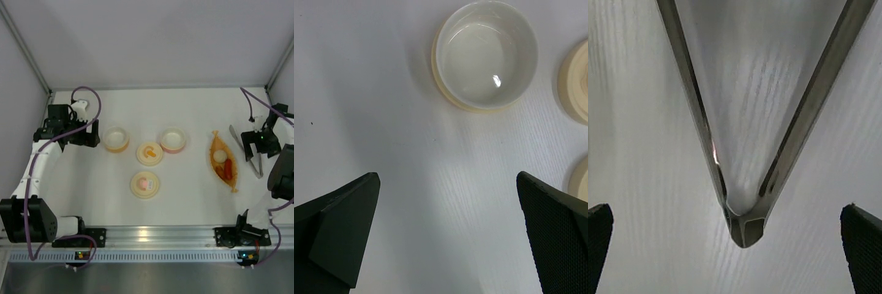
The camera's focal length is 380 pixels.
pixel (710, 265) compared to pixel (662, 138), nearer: pixel (662, 138)
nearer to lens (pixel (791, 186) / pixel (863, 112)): pixel (863, 112)
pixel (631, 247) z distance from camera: 25.2 centimetres
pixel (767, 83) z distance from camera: 17.7 centimetres
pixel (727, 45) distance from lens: 16.6 centimetres
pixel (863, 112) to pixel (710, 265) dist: 14.8 centimetres
